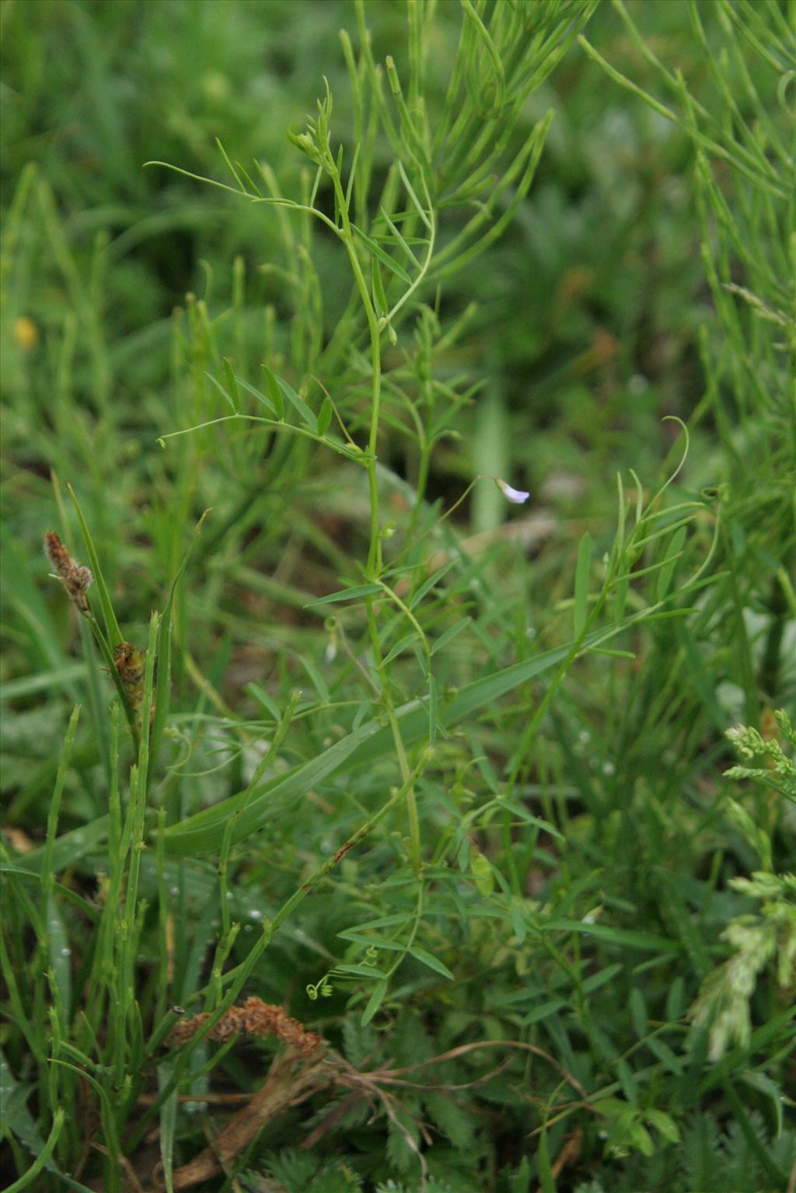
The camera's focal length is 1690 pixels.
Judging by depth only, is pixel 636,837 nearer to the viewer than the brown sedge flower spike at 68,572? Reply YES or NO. NO
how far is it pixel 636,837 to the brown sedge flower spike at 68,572 21.0 cm
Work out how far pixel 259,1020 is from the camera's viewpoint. 44.9 cm
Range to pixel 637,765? 54.6 cm
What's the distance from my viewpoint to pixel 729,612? 53.0 cm
